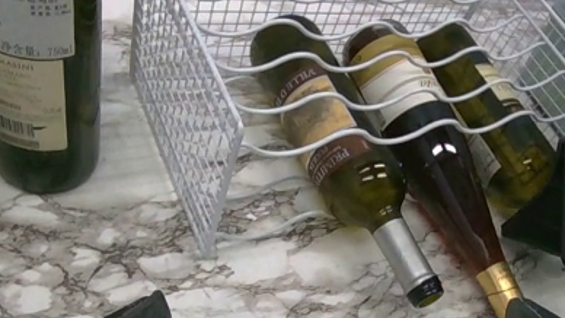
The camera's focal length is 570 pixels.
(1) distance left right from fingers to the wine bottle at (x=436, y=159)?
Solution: 7.4 cm to the right
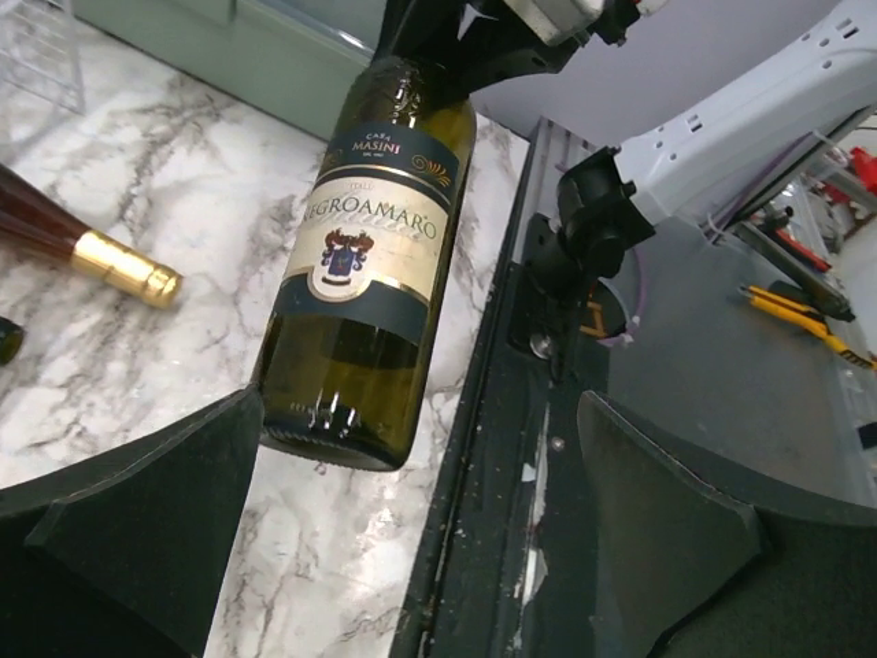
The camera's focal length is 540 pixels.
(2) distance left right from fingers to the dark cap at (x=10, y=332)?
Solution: 23.0 cm to the left
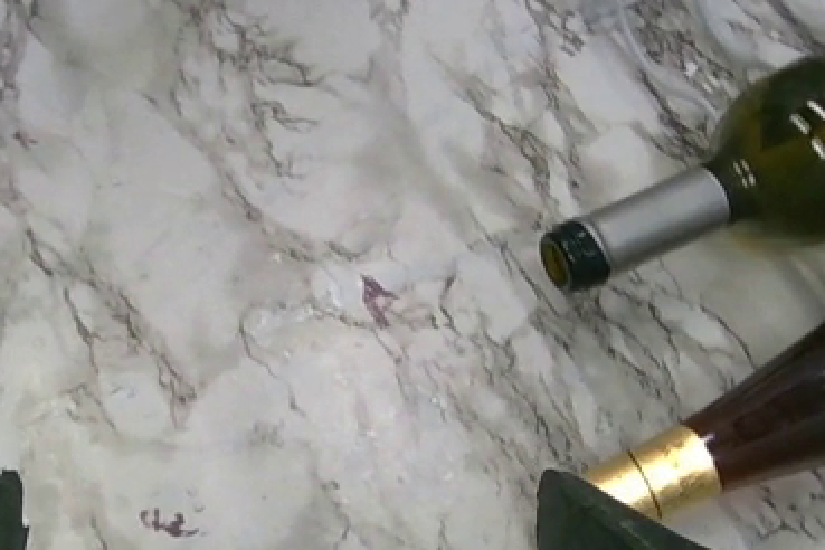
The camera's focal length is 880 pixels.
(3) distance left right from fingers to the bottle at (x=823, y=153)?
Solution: 20.1 cm to the right
